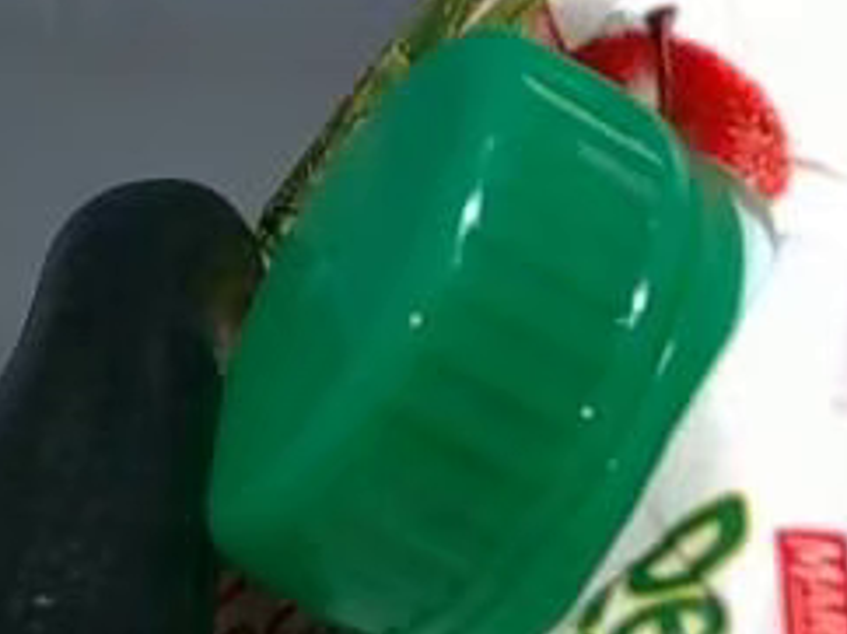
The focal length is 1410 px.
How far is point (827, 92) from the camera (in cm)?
6.9
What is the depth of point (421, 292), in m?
0.061
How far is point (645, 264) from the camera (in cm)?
6.2
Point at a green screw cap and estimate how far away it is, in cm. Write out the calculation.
Position in the image: (495, 317)
Edges: (323, 614), (619, 90)
Apparent size = √((619 - 323)² + (614 - 90)²) = 602 px
Real size ≈ 2.8 cm
Depth = focal length · real size / apparent size = 1410 · 2.8 / 602 = 6.6 cm
